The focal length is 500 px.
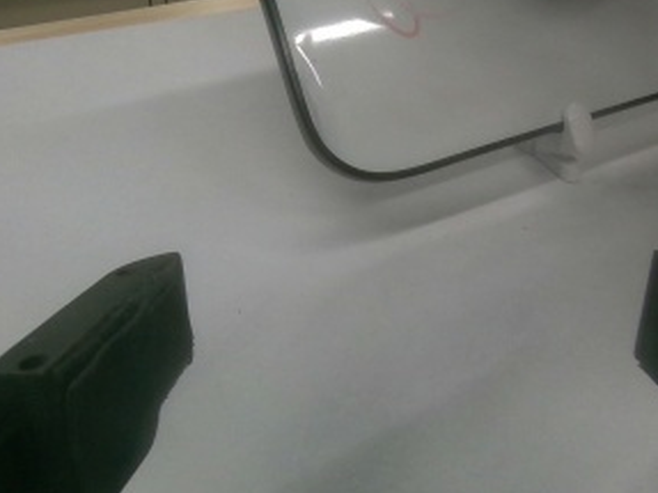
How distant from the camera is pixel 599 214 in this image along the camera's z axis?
21.1 cm

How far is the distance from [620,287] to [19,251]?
0.795 feet

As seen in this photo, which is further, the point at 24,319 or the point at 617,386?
the point at 24,319

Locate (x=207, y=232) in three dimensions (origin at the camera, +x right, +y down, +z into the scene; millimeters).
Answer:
(-51, -6, 216)

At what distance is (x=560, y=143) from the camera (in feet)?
0.715

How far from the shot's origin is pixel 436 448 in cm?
14.7

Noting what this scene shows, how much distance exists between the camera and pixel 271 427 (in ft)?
0.508

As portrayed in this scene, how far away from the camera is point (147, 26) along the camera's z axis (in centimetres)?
36.6

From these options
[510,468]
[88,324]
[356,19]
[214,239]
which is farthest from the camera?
[214,239]

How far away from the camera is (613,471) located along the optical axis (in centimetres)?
13.8

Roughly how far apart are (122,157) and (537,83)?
202 millimetres

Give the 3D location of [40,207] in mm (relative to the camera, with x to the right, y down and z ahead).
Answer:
(-130, -18, 233)

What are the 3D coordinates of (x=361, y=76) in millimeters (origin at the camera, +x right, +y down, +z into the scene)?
(12, -65, 188)

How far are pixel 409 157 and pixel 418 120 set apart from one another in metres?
0.015

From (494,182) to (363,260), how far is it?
79 millimetres

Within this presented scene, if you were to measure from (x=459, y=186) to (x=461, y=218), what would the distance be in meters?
0.022

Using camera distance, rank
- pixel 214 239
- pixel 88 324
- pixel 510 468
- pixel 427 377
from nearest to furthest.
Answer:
pixel 88 324 → pixel 510 468 → pixel 427 377 → pixel 214 239

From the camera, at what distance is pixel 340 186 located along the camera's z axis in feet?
0.766

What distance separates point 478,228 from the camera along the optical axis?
0.688ft

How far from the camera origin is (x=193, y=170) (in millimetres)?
247

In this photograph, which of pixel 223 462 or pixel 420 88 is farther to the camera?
pixel 420 88
